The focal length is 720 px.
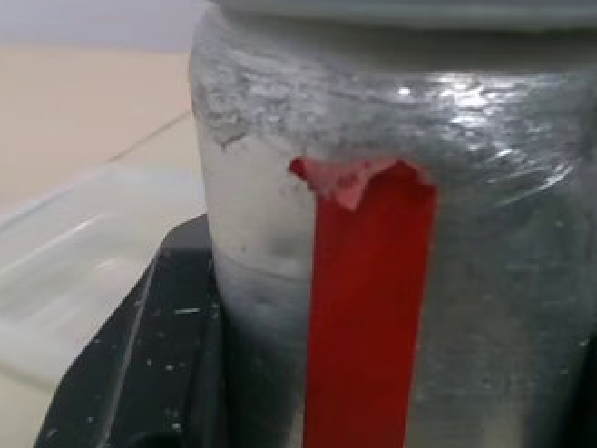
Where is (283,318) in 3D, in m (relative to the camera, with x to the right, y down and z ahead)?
(-0.001, 0.009, 0.066)

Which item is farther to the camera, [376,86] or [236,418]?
[236,418]

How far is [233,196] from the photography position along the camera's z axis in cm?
6.5

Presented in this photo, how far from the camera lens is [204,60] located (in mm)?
65

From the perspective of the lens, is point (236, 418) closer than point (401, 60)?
No

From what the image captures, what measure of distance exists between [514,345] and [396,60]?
2.7cm

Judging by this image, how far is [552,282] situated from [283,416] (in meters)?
0.029

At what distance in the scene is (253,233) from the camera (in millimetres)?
65

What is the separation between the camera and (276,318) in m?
0.067

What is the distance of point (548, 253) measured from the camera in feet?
0.196

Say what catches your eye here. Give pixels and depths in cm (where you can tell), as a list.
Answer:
- shallow clear plastic box [60, 267]
- small silvery-grey cylindrical jar [409, 296]: 5.9 cm

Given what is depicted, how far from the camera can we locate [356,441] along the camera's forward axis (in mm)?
66

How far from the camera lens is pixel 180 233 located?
0.275 ft

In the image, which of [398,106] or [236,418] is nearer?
[398,106]

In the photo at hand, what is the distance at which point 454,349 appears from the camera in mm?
62

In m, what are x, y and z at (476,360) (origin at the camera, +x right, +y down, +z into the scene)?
(0.015, 0.012, 0.063)

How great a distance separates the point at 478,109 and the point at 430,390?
0.025 metres
